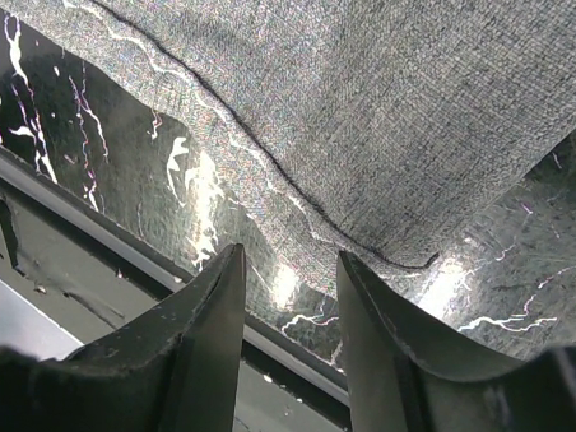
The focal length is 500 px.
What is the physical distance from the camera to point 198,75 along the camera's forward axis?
0.18m

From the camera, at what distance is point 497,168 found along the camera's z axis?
0.410ft

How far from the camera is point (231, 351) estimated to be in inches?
4.94

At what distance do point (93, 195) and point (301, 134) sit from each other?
0.17 meters

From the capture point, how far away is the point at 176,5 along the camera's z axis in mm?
174

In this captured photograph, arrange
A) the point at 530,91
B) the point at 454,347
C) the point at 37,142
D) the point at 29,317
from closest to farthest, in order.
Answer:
1. the point at 454,347
2. the point at 530,91
3. the point at 37,142
4. the point at 29,317

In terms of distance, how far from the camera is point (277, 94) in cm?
16.4

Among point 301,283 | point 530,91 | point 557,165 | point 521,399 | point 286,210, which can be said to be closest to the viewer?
point 521,399

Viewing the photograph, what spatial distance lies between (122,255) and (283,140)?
0.19 m

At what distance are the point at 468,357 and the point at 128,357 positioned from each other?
49mm

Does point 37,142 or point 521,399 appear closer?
point 521,399

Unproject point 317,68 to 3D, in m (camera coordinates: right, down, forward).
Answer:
(0.009, -0.046, 0.153)

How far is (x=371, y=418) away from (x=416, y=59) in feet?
0.29

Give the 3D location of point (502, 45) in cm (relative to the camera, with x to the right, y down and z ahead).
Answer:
(5.1, -4.0, 11.6)

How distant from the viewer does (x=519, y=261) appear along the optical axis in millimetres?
161

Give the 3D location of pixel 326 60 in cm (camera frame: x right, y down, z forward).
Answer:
(1.2, -4.7, 15.0)

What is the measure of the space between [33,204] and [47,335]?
164mm

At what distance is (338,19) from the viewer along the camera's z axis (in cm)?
14.6

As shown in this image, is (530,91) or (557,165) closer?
(530,91)

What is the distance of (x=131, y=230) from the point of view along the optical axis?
0.916 ft

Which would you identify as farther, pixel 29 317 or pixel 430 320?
pixel 29 317

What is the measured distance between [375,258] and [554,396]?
11.8cm

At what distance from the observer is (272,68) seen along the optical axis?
6.48 inches
